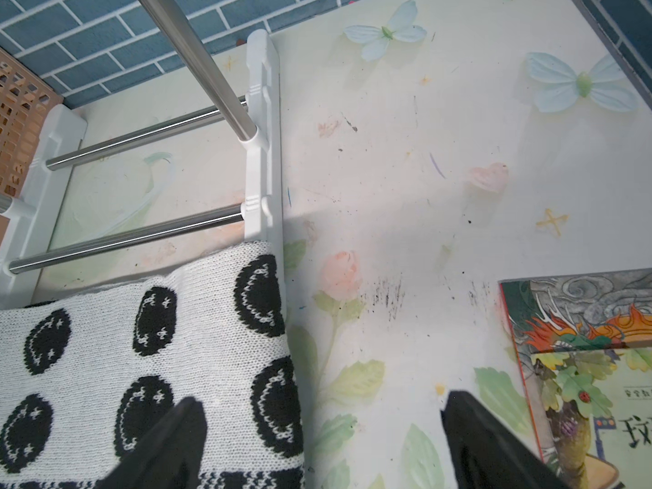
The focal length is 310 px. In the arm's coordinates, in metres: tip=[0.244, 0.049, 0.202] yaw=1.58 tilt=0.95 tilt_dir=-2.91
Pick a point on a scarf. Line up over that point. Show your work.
Scarf: at (88, 358)
Spot straight below the gripper: (383, 396)
Offset right in the picture ≈ -0.289 m
Offset up in the picture ≈ 0.027 m
Picture right, in the arm's axes = (cos(yaw), sin(yaw)) = (cos(1.58), sin(1.58)) = (-0.009, 1.000)
Picture up, in the arm's axes = (-sin(yaw), cos(yaw)) = (-1.000, -0.009)
Move = offset right · picture right + offset up · picture up = -0.289 · (-0.009, 1.000) + 0.027 · (-1.000, -0.009) = (-0.024, -0.289) m
New position = tip + move = (0.244, 0.049) + (-0.024, -0.289) = (0.220, -0.240) m
Length of the move = √((-0.024)² + (-0.289)²) = 0.290 m
Lined up before the move (within 0.02 m)? 0.290 ≥ 0.02, so no
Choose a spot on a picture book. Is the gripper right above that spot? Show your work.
Picture book: at (633, 374)
Spot straight below the gripper: (383, 396)
Offset right in the picture ≈ 0.180 m
Offset up in the picture ≈ 0.015 m
Picture right, in the arm's axes = (cos(yaw), sin(yaw)) = (cos(1.58), sin(1.58)) = (-0.009, 1.000)
Picture up, in the arm's axes = (-sin(yaw), cos(yaw)) = (-1.000, -0.009)
Move = offset right · picture right + offset up · picture up = 0.180 · (-0.009, 1.000) + 0.015 · (-1.000, -0.009) = (-0.017, 0.180) m
New position = tip + move = (0.244, 0.049) + (-0.017, 0.180) = (0.227, 0.229) m
Length of the move = √((-0.017)² + 0.180²) = 0.181 m
Lined up (within 0.02 m)? 0.181 ≥ 0.02, so no
